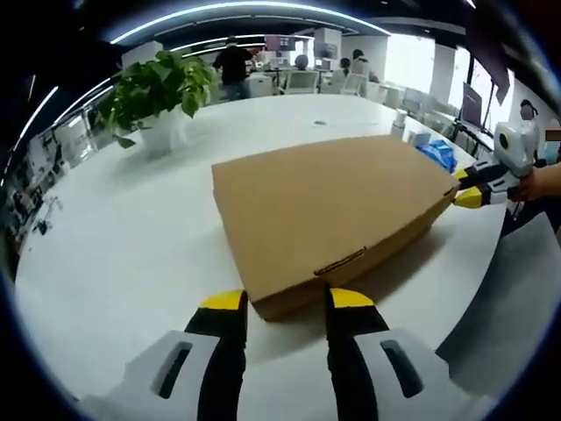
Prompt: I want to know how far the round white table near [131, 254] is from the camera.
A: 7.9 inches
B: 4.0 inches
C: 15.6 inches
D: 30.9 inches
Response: A: 7.9 inches

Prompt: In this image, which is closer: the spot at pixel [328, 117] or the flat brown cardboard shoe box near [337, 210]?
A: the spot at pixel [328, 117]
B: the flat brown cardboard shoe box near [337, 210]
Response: B: the flat brown cardboard shoe box near [337, 210]

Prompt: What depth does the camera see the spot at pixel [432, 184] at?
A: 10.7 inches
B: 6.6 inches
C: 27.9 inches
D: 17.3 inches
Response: B: 6.6 inches

